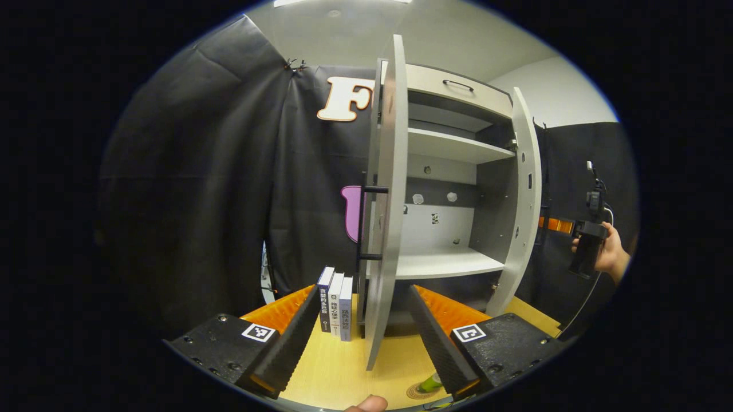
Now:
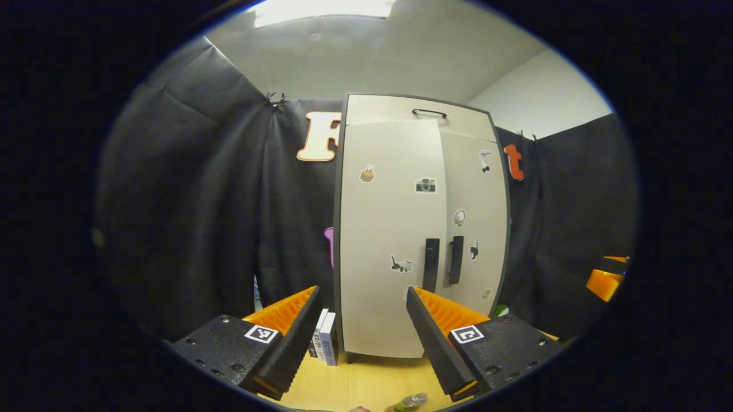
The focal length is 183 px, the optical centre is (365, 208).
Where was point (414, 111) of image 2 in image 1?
[445, 81]
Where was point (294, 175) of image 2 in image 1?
[311, 135]
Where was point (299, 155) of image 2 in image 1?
[319, 115]
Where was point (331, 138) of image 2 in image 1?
[353, 101]
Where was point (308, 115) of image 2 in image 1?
[329, 80]
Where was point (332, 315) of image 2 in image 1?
[349, 280]
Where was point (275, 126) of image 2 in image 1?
[294, 89]
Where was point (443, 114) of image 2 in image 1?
[470, 88]
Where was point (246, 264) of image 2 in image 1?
[257, 225]
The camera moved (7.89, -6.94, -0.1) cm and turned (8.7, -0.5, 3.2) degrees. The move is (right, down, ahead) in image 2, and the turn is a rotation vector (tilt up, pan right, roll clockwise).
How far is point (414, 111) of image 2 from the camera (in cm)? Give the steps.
In image 1: (445, 81)
Lens distortion: too large to triangulate
Estimated depth ≈ 46.5 cm
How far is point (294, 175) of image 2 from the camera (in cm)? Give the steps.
In image 1: (311, 135)
Lens distortion: too large to triangulate
Estimated depth ≈ 75.7 cm
